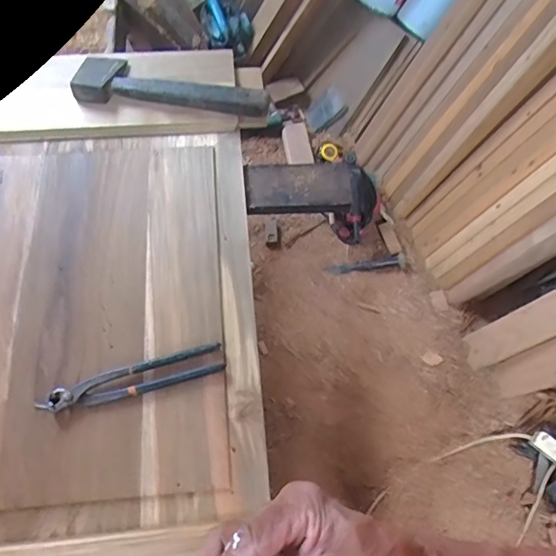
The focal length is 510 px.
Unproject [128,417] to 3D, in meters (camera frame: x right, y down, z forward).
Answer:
(-0.188, 0.175, 0.642)

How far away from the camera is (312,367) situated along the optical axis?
135.5 cm

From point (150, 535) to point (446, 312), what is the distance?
3.421ft

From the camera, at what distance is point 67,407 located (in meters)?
0.63

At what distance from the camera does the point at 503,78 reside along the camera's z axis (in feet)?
3.11

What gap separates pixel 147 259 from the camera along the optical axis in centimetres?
73.5

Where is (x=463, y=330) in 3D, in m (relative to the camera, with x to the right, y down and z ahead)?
(0.506, 0.144, 1.395)

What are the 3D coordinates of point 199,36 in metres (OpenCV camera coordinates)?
(-0.237, -0.725, 1.531)

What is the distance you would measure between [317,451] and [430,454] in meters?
0.27

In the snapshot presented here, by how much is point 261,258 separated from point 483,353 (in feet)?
2.13

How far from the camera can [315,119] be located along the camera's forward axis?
158.4cm

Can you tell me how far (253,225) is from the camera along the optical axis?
1495mm

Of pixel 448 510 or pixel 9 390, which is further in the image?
pixel 448 510

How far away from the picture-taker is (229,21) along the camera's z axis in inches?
59.57

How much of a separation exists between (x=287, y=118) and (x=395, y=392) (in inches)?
34.63

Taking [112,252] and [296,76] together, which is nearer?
[112,252]

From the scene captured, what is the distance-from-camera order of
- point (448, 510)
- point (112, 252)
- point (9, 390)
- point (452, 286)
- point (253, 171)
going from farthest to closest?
point (452, 286) → point (448, 510) → point (253, 171) → point (112, 252) → point (9, 390)

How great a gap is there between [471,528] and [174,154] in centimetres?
105.4

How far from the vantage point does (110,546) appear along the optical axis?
572mm

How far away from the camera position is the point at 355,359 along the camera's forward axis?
1.36 meters

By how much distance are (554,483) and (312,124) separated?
1.19m

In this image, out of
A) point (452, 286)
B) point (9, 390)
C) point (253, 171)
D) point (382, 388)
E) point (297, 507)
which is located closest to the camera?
point (297, 507)
